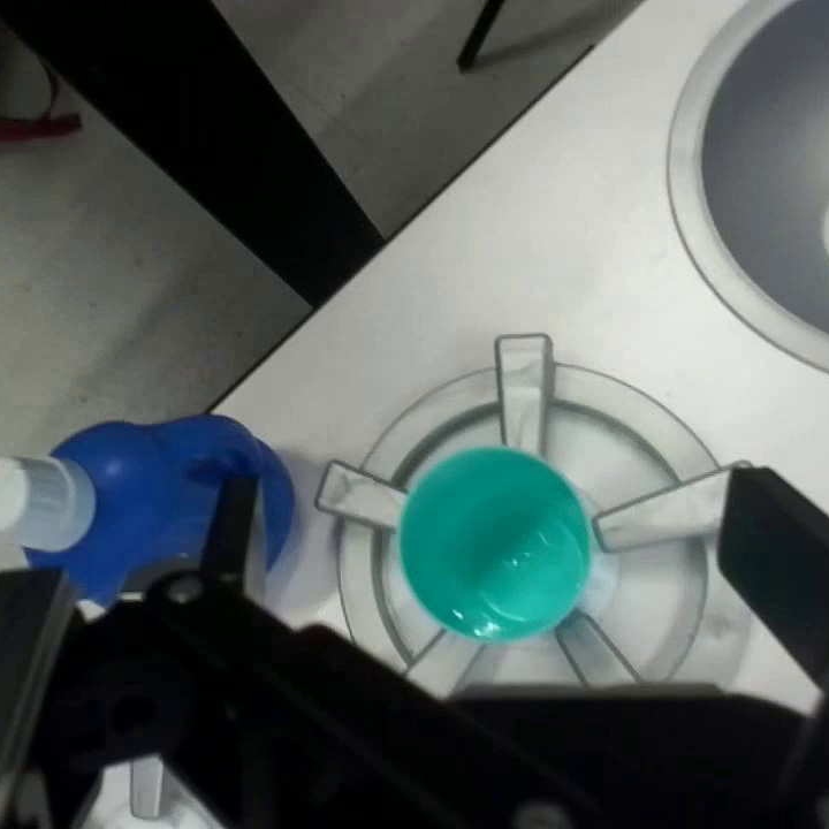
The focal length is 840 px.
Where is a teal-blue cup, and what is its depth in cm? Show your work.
Location: (496, 527)
Endpoints: (480, 447), (511, 640)
Apparent size = √((511 - 480)² + (640 - 447)²) = 195 px
Physical size ≈ 4.7 cm
Depth = focal length · physical size / apparent size = 840 · 4.7 / 195 = 20.2 cm
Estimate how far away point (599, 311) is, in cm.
29.8
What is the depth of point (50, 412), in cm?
100.6
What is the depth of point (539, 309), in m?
0.305
